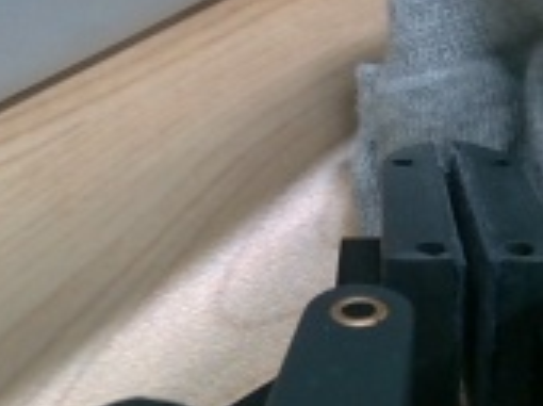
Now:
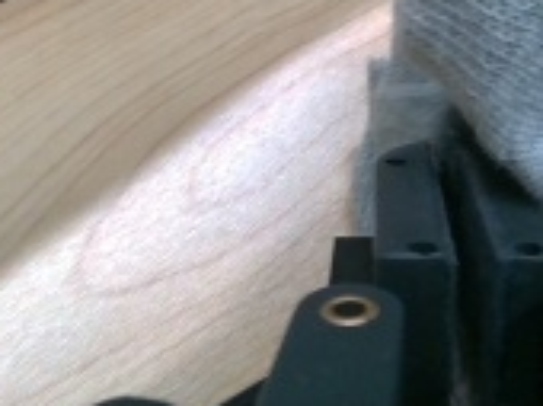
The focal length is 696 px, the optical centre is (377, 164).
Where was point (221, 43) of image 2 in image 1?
[345, 84]
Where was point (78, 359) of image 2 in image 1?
[222, 387]
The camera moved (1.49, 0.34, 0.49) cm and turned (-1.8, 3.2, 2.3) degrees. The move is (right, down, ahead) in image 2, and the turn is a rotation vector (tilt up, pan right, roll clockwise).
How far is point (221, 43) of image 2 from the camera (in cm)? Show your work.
In image 1: (345, 84)
Lens distortion: small
With the camera's turn undone = (345, 84) rotated by (1.8, -3.2, -2.3) degrees = (302, 64)
Shift in x = 302 - 221 = 81 px
Pixels from centre = 302 - 377 = -75 px
Depth = (focal length * move right - pixels from centre * move ahead) / shift = (696 * 1.49 - (-75) * 0.49) / 81 = (1037.04 - (-36.75)) / 81 = 1073.79 / 81 = 13.3 cm
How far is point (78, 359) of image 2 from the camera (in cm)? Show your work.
In image 1: (222, 387)
Lens distortion: small
With the camera's turn undone = (222, 387) rotated by (1.8, -3.2, -2.3) degrees = (191, 373)
Shift in x = 191 - 78 = 113 px
Pixels from centre = 191 - 377 = -186 px
Depth = (focal length * move right - pixels from centre * move ahead) / shift = (696 * 1.49 - (-186) * 0.49) / 113 = (1037.04 - (-91.14)) / 113 = 1128.18 / 113 = 10.0 cm
